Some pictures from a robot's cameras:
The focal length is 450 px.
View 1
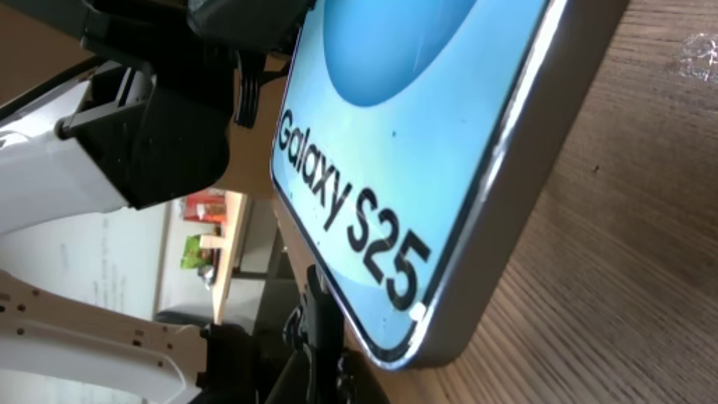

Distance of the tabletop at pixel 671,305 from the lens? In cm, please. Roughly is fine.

19 cm.

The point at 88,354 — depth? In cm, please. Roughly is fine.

34 cm.

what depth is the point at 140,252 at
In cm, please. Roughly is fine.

228 cm.

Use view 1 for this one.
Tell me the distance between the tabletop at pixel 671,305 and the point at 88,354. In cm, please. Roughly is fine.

38 cm.

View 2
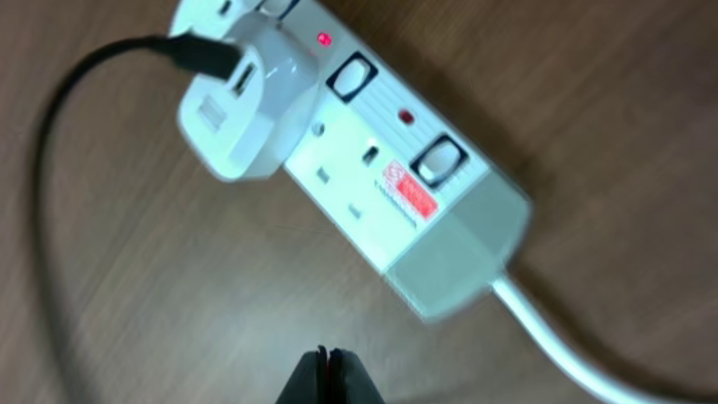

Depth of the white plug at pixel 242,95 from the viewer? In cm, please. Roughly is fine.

18 cm.

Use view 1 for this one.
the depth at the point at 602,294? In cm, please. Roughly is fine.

22 cm.

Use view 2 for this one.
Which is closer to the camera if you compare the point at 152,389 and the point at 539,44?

The point at 539,44.

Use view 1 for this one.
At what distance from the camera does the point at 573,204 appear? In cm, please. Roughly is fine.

24 cm.

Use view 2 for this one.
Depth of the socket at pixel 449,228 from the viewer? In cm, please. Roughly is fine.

18 cm.

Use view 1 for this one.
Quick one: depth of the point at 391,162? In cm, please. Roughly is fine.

5 cm.

